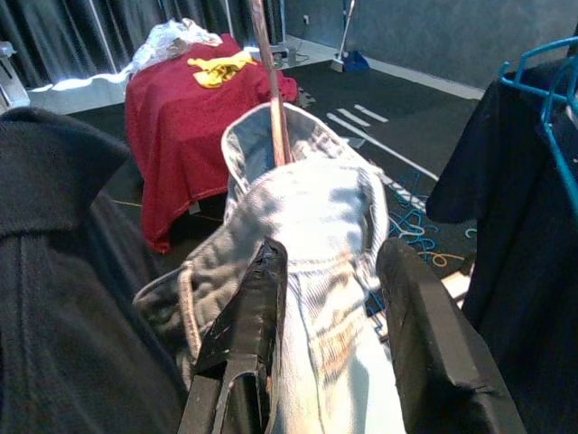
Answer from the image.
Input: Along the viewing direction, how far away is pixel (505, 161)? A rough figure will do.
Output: 0.58 m
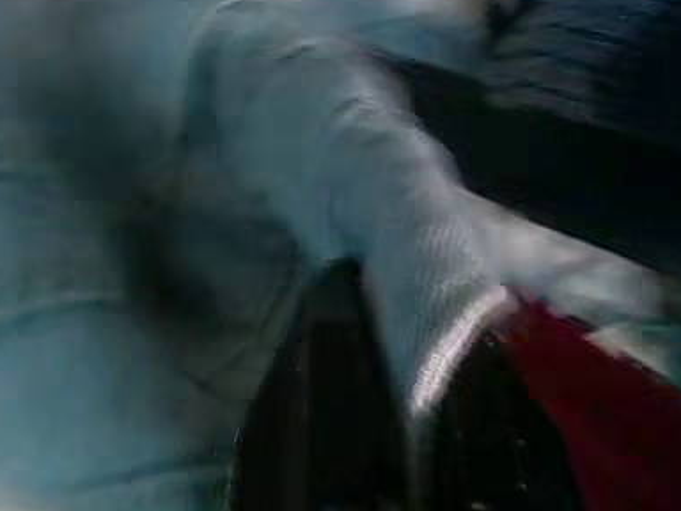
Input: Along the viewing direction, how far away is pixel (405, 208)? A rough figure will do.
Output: 0.09 m
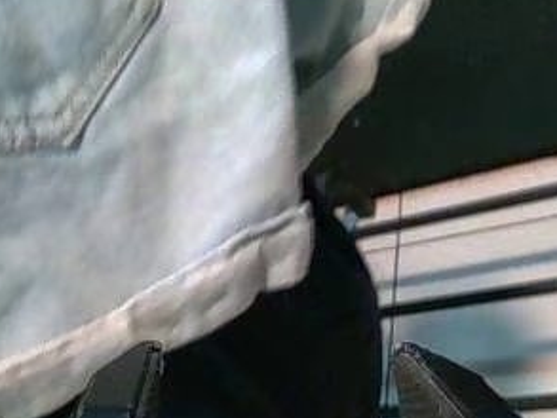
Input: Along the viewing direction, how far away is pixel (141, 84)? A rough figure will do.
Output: 0.24 m
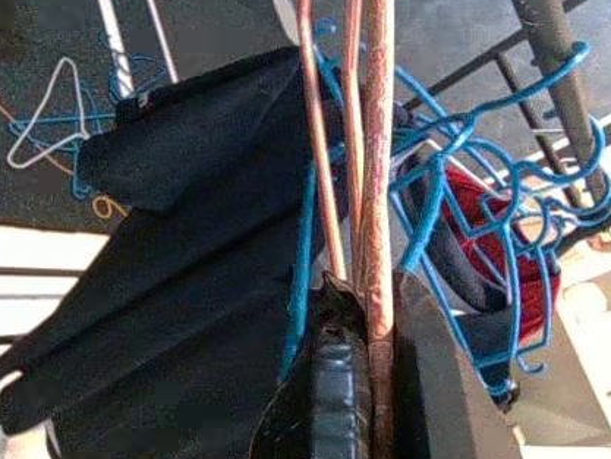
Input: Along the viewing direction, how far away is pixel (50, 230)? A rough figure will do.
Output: 1.09 m
